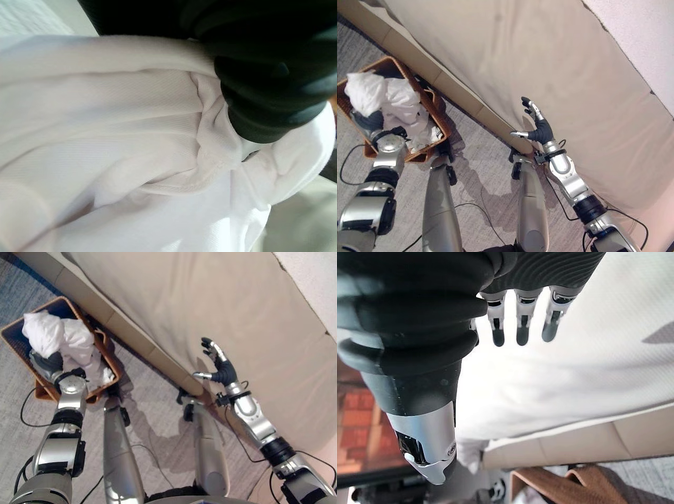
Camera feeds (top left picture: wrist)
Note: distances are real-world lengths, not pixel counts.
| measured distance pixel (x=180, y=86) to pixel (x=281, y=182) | 8.6 cm |
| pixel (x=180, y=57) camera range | 7.1 cm |
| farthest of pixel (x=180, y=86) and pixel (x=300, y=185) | Pixel (x=300, y=185) |
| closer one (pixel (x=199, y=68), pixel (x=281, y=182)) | Pixel (x=199, y=68) |
